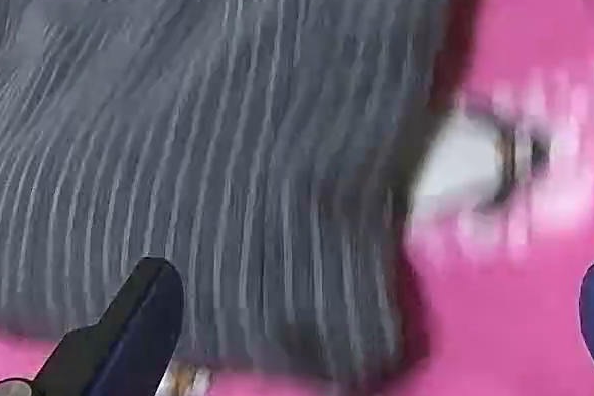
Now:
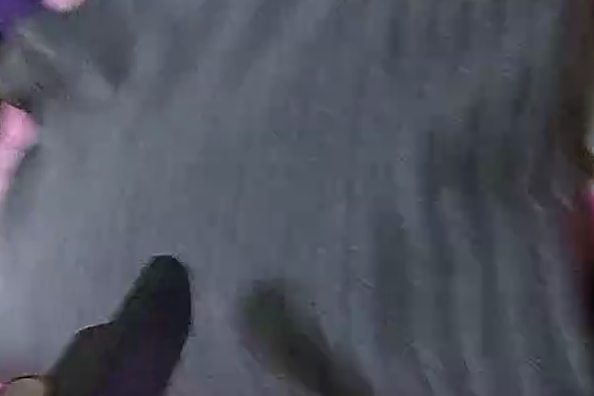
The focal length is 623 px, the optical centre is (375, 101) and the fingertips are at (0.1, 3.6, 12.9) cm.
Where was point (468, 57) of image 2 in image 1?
[337, 123]
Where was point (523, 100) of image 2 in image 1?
[372, 162]
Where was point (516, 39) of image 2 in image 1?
[374, 118]
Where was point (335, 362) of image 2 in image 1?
[209, 323]
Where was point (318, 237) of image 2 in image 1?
[198, 230]
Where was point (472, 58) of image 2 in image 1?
[340, 124]
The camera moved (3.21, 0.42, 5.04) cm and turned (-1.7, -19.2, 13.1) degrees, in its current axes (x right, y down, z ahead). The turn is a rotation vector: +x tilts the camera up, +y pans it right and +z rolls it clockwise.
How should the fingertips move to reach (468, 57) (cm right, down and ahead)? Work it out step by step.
Match in image 1: (337, 123)
Lens distortion: small
Corrected for the turn = (337, 123) rotated by (1.7, 19.2, -13.1) degrees = (552, 89)
Parallax in x = 552 - 468 = 84 px
Pixels from centre = 552 - 375 = 177 px
Depth = (focal length · move right - pixels from centre · move ahead) / parallax = (623 · 3.21 - 177 · 5.04) / 84 = (1999.83 - 892.08) / 84 = 1107.75 / 84 = 13.2 cm
Right of the camera = (x - centre x) · depth / focal length = (468 - 375) · 13.2 / 623 = 2.0 cm
Down from the camera = (y - centre y) · depth / focal length = (57 - 101) · 13.2 / 623 = -0.9 cm
From the fingertips = (right, down, depth) - fingertips = (2.0, -0.9, 13.2) - (0.1, 3.6, 12.9) = (1.9, -4.5, 0.3) cm
Between the fingers? no
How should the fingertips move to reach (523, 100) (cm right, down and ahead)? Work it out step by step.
Match in image 1: (372, 162)
Lens distortion: small
Corrected for the turn = (372, 162) rotated by (1.7, 19.2, -13.1) degrees = (599, 121)
Parallax in x = 599 - 523 = 76 px
Pixels from centre = 599 - 375 = 224 px
Depth = (focal length · move right - pixels from centre · move ahead) / parallax = (623 · 3.21 - 224 · 5.04) / 76 = (1999.83 - 1128.96) / 76 = 870.87 / 76 = 11.5 cm
Right of the camera = (x - centre x) · depth / focal length = (523 - 375) · 11.5 / 623 = 2.7 cm
Down from the camera = (y - centre y) · depth / focal length = (100 - 101) · 11.5 / 623 = 0.0 cm
From the fingertips = (right, down, depth) - fingertips = (2.7, 0.0, 11.5) - (0.1, 3.6, 12.9) = (2.6, -3.6, -1.4) cm
Between the fingers? no
